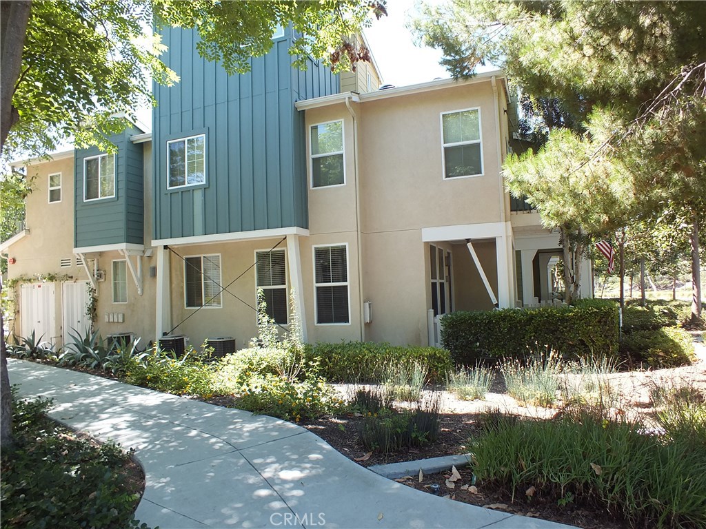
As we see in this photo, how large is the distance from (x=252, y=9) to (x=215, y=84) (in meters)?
4.99

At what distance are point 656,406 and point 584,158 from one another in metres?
3.21

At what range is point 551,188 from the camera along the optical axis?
6.61 metres

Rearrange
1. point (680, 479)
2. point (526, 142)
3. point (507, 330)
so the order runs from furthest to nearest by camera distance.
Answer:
point (526, 142) → point (507, 330) → point (680, 479)

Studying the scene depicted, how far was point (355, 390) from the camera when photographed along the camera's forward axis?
6762 mm

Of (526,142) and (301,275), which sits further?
(526,142)

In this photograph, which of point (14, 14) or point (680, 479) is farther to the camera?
point (14, 14)

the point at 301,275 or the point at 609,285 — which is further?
the point at 609,285

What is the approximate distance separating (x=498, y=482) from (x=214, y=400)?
4.69 metres

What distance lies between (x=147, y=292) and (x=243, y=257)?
3319 mm

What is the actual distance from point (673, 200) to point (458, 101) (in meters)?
5.88

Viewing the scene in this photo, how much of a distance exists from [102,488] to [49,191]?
15.0 metres

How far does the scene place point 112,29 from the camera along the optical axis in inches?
331

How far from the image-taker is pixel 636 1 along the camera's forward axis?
5305 millimetres

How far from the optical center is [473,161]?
10.9 meters

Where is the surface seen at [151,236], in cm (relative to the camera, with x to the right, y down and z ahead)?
(-572, -79, 1366)

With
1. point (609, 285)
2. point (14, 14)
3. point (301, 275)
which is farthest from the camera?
point (609, 285)

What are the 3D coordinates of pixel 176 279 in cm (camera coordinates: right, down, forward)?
(-489, 41, 1331)

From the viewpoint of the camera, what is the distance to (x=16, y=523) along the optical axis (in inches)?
128

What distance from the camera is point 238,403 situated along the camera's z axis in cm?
677

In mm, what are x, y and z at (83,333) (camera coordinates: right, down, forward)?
(-8416, 2166, 15047)

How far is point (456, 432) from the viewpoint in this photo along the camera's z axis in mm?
5469

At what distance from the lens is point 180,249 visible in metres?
13.2
